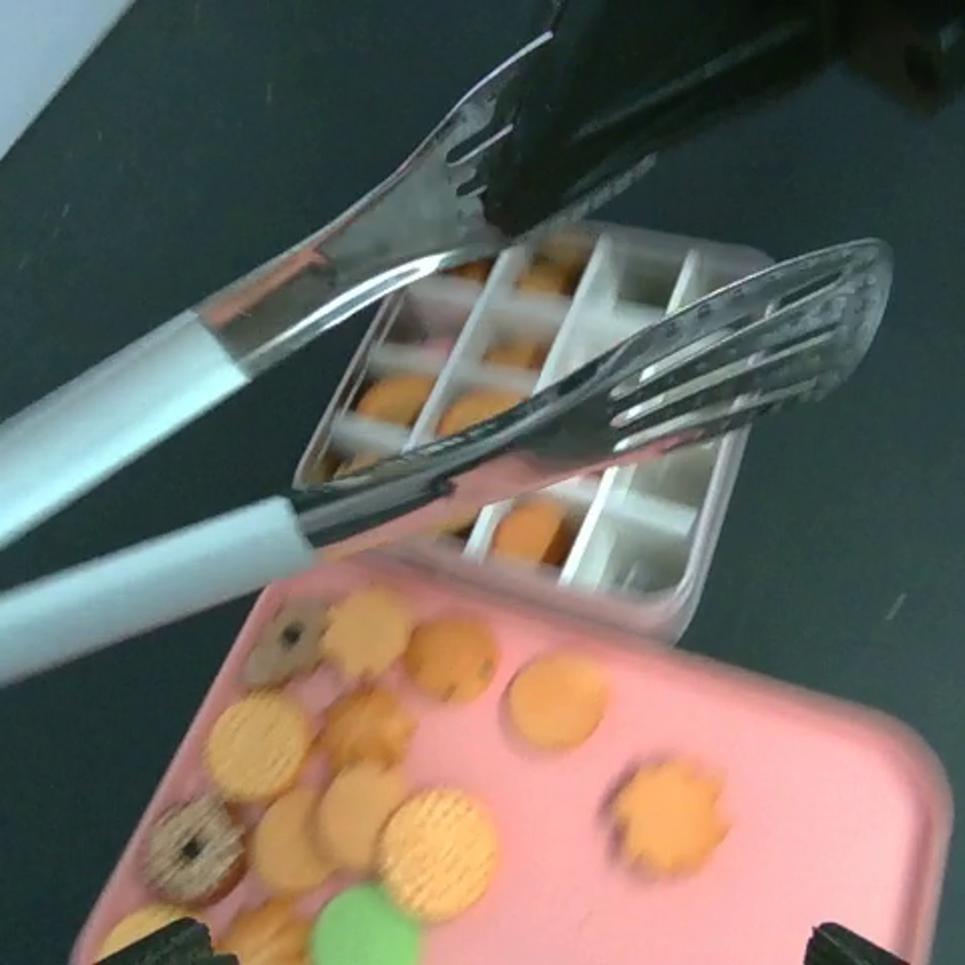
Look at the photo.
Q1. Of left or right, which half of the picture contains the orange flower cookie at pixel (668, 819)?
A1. right

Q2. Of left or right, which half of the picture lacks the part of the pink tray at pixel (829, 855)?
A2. left

